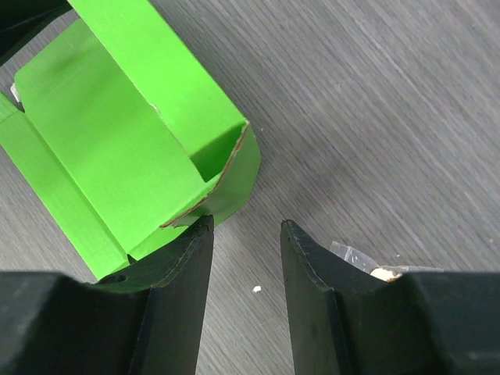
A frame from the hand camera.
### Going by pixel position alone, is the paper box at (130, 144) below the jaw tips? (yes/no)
No

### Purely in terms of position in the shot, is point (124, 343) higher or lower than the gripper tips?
Lower

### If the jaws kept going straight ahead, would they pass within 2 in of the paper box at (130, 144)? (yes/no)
No

